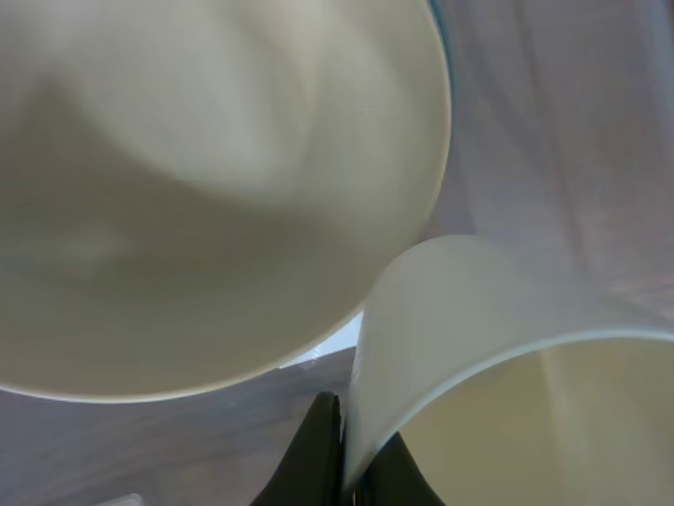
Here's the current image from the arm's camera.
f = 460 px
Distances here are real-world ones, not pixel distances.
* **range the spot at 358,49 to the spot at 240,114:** 6.2cm
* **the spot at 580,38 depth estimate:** 24.6cm
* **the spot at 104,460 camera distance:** 21.2cm
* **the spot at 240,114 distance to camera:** 21.5cm
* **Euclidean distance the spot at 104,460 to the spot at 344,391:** 11.5cm
